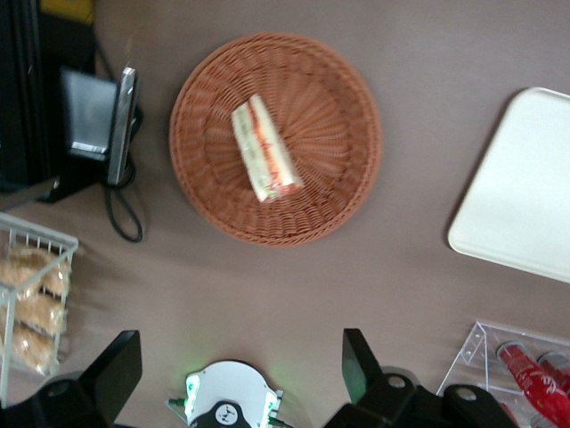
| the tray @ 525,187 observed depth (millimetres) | 532 |
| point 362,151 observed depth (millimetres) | 491 |
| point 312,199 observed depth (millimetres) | 547 |
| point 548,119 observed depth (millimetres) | 495 |
